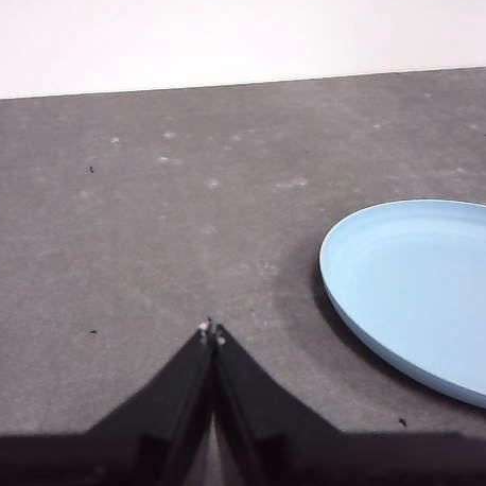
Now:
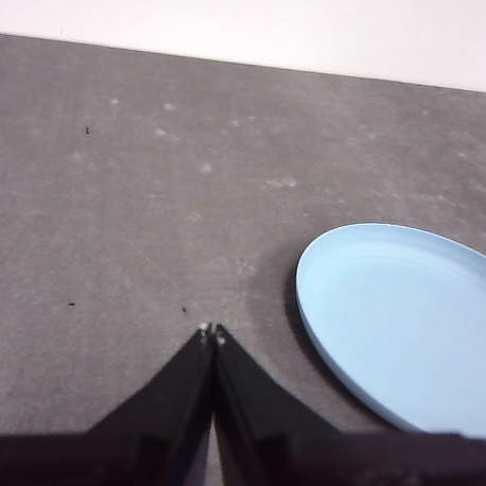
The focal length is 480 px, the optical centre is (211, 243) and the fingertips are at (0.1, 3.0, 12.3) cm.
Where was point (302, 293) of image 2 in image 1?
[330, 282]
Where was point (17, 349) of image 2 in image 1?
[42, 384]
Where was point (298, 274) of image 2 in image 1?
[322, 264]
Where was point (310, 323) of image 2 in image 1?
[344, 310]
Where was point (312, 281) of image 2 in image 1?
[338, 269]
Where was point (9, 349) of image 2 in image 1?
[34, 385]
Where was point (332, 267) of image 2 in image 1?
[357, 253]
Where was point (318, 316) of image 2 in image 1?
[350, 301]
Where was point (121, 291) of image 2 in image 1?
[142, 311]
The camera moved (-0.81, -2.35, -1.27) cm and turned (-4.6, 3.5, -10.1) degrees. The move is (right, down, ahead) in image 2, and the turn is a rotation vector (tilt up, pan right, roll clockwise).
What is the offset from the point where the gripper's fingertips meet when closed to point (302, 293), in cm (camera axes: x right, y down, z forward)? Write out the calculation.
Same point in image 1: (330, 282)
Lens distortion: small
Corrected for the turn = (330, 282) rotated by (4.6, -3.5, 10.1) degrees = (294, 261)
Parallax in y = 261 − 293 = -32 px
Pixels from centre = 261 − 243 = 18 px
Depth = (focal length × move down − pixels from centre × move ahead) ÷ parallax = (480 × (-2.35) − 18 × (-1.27)) ÷ (-32) = (-1128 − (-22.86)) ÷ (-32) = -1105.14 ÷ (-32) = 34.5 cm
Right of the camera = (x − centre x) × depth ÷ focal length = (302 − 211) × 34.5 ÷ 480 = 6.5 cm
Down from the camera = (y − centre y) × depth ÷ focal length = (293 − 243) × 34.5 ÷ 480 = 3.6 cm
Offset = (right, down, depth) − fingertips = (6.5, 3.6, 34.5) − (0.1, 3.0, 12.3) = (6.4, 0.6, 22.2) cm
Between the fingers? no
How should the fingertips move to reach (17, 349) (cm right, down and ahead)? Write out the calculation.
Same point in image 1: (42, 384)
Lens distortion: small
Corrected for the turn = (42, 384) rotated by (4.6, -3.5, 10.1) degrees = (-7, 312)
Parallax in y = 312 − 349 = -37 px
Pixels from centre = 312 − 243 = 69 px
Depth = (focal length × move down − pixels from centre × move ahead) ÷ parallax = (480 × (-2.35) − 69 × (-1.27)) ÷ (-37) = (-1128 − (-87.63)) ÷ (-37) = -1040.37 ÷ (-37) = 28.1 cm
Right of the camera = (x − centre x) × depth ÷ focal length = (17 − 211) × 28.1 ÷ 480 = -11.4 cm
Down from the camera = (y − centre y) × depth ÷ focal length = (349 − 243) × 28.1 ÷ 480 = 6.2 cm
Offset = (right, down, depth) − fingertips = (-11.4, 6.2, 28.1) − (0.1, 3.0, 12.3) = (-11.5, 3.2, 15.8) cm
Between the fingers? no
